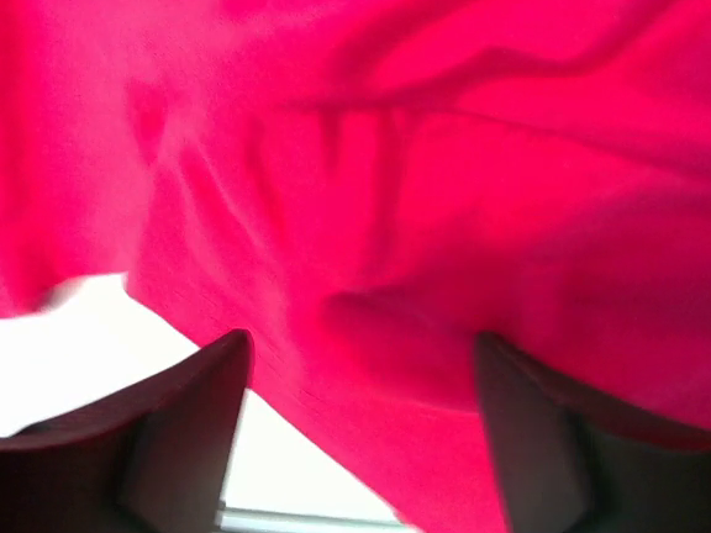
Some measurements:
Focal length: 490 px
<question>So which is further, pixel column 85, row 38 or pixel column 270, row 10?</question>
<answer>It would be pixel column 85, row 38.</answer>
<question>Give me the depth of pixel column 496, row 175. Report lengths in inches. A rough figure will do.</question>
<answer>5 in, roughly.</answer>
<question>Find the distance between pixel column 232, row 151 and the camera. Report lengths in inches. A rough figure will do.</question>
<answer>I'd say 6 in.</answer>
